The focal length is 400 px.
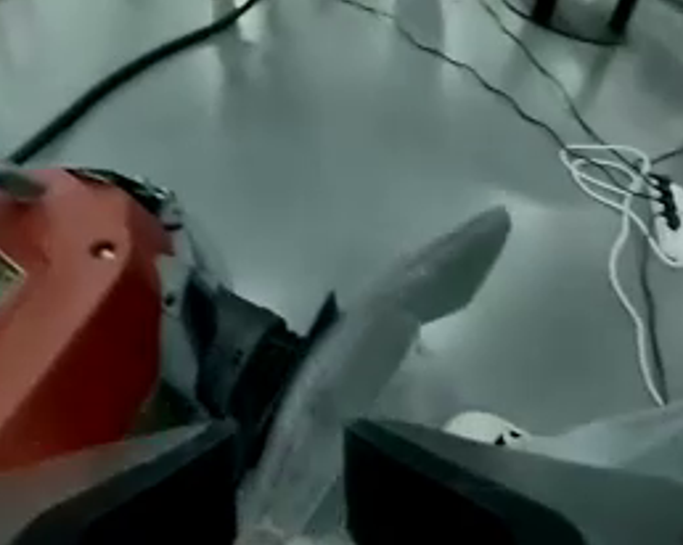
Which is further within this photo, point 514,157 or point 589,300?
point 514,157

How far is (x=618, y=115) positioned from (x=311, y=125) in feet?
2.824

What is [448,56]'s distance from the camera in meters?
1.056

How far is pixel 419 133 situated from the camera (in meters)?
0.868

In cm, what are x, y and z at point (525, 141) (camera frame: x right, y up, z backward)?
(43.4, 29.8, -87.7)

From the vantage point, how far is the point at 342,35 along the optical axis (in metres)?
1.094

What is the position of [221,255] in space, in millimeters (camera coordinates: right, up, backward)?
(-210, 28, -679)

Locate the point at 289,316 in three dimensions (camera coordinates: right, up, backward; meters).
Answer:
(-0.081, -0.070, -0.630)

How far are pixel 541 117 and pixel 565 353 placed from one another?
61.8cm

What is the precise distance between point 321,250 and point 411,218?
0.599 feet

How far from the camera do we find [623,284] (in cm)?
69.2

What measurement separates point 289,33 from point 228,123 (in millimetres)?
465

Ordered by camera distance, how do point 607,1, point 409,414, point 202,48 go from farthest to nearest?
point 607,1, point 202,48, point 409,414

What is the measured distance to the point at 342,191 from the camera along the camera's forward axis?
76.8 cm

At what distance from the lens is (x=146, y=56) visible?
3.218ft

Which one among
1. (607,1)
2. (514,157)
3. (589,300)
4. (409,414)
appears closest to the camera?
(409,414)

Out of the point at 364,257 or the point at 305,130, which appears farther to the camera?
the point at 305,130

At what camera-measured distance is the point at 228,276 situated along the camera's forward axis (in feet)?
2.171

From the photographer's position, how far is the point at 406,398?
577mm

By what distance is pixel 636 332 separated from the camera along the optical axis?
646 millimetres

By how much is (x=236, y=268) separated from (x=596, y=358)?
2.040 ft

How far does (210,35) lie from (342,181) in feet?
2.472

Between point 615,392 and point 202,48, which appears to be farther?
point 202,48
